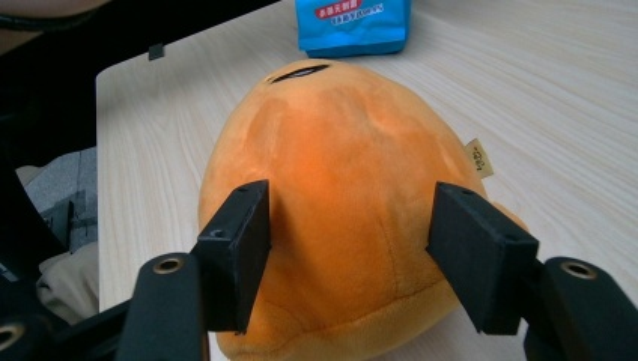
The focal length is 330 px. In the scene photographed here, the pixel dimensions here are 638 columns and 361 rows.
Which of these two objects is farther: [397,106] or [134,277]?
[134,277]

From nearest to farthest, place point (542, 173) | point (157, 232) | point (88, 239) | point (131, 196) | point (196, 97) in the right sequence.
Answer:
point (542, 173), point (157, 232), point (131, 196), point (196, 97), point (88, 239)

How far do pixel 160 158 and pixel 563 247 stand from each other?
0.300 m

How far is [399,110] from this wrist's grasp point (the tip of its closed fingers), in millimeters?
39

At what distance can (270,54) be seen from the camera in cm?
38.8

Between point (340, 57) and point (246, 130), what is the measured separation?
25.5 cm

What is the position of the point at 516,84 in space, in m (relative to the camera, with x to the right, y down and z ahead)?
(0.164, -0.079, 0.269)

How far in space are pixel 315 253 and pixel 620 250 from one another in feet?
0.566

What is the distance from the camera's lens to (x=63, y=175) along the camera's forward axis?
4.656 feet

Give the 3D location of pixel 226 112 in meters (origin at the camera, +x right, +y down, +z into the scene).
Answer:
(-0.091, -0.067, 0.321)

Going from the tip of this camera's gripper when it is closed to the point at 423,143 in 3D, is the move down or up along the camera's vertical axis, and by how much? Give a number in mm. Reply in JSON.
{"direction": "up", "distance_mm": 19}

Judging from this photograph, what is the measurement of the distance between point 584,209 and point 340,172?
0.559ft

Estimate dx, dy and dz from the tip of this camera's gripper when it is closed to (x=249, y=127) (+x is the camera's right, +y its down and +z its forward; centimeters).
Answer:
(-3.6, -2.7, 1.3)

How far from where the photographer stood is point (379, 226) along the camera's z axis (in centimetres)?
9.5

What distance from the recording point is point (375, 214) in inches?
3.74

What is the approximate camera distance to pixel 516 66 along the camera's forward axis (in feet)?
0.935

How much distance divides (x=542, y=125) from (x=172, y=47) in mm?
459

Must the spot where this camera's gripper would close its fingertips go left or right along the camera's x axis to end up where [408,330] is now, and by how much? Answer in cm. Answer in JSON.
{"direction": "right", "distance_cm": 1.8}

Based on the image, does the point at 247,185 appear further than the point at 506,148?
No

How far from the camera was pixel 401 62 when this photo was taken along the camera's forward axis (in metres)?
0.325

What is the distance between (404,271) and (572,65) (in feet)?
0.943

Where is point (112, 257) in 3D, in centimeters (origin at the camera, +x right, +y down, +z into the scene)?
(-14.2, 5.3, 22.3)

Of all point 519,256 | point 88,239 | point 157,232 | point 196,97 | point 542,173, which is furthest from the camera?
point 88,239

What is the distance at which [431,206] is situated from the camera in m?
0.104

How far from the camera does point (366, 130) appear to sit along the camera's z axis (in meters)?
0.106

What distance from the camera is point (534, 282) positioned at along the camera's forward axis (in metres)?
0.068
